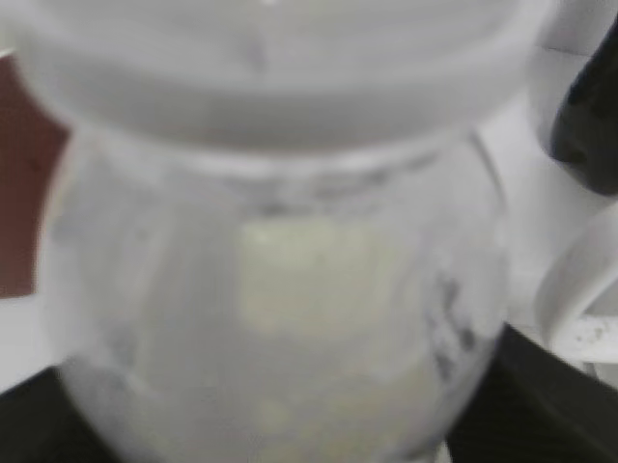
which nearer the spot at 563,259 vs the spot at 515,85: The spot at 563,259.
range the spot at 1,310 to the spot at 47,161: 6 cm.
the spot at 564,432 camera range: 6 cm.
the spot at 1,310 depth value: 16 cm.
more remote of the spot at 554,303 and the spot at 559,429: The spot at 554,303.
